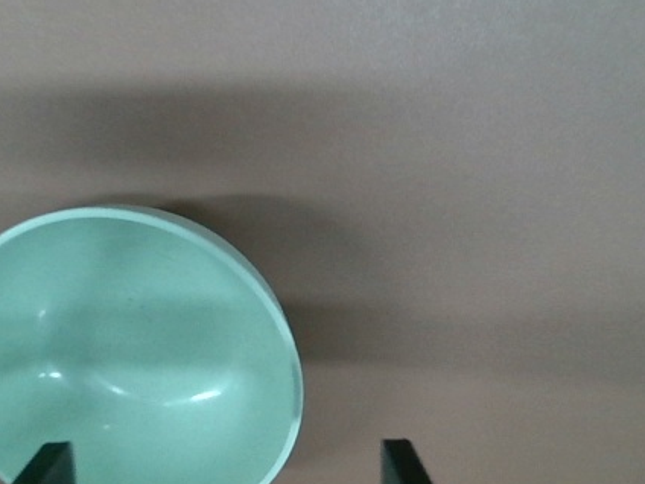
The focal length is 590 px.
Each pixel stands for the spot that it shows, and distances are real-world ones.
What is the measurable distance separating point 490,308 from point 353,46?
0.121m

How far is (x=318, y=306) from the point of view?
0.834 ft

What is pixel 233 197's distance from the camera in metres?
0.239

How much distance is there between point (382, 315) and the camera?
25.6 centimetres

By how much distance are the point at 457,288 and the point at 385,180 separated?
56 millimetres

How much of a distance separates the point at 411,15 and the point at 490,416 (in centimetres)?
17.5

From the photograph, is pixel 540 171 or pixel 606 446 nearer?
pixel 540 171

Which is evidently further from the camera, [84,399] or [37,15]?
[84,399]

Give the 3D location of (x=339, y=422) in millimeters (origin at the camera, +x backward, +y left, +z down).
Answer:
(-273, -8, 83)

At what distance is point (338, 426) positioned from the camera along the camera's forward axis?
274mm

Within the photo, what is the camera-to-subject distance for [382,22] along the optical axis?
0.715 feet

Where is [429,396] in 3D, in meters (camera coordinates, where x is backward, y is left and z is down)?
(-0.268, -0.047, 0.069)

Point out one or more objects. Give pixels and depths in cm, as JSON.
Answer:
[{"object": "bowl", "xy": [120, 367], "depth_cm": 26.2}]

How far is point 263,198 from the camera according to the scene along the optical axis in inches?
9.41

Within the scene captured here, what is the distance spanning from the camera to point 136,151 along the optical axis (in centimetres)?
23.3

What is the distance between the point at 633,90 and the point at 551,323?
9.7 centimetres

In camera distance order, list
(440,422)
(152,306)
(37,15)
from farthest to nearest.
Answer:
(440,422), (152,306), (37,15)

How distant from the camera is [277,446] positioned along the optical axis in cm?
22.1
